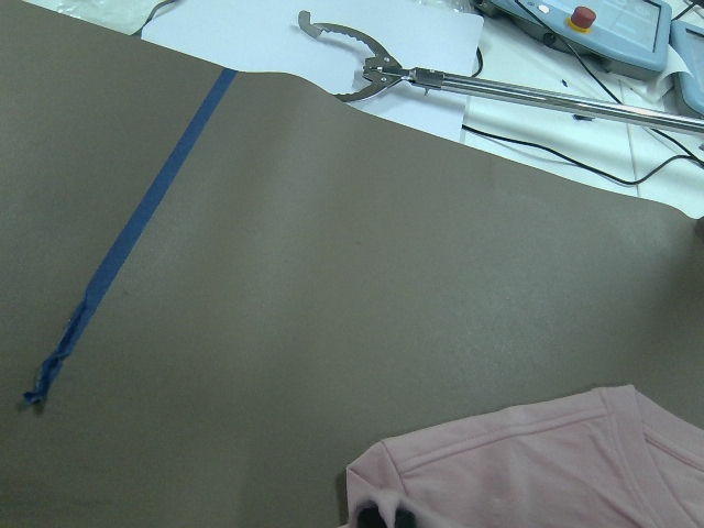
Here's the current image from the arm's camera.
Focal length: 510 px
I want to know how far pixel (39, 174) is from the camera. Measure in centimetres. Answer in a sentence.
The distance from the camera to pixel (39, 174) is 29 cm.

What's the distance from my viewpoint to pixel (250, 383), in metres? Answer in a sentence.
Pixel (250, 383) has a depth from the camera of 0.25 m.

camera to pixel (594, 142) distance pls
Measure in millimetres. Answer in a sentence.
Pixel (594, 142) has a depth from the camera of 594 mm.

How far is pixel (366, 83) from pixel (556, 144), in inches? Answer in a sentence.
A straight line from pixel (366, 83) to pixel (556, 144) would be 9 in long.

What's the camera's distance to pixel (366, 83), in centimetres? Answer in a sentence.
Seen from the camera, pixel (366, 83) lies at a depth of 55 cm.

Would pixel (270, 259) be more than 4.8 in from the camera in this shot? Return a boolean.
true

